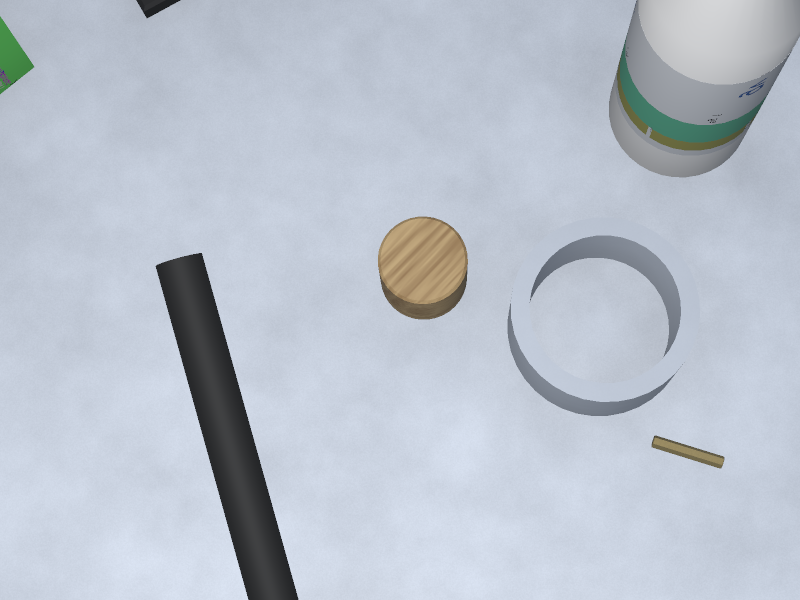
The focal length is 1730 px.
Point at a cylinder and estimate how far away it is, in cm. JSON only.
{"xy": [423, 267], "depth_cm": 88.2}
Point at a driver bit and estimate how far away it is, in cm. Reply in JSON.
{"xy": [687, 452], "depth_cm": 89.5}
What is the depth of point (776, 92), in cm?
94.2
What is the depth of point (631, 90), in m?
0.86
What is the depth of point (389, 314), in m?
0.92
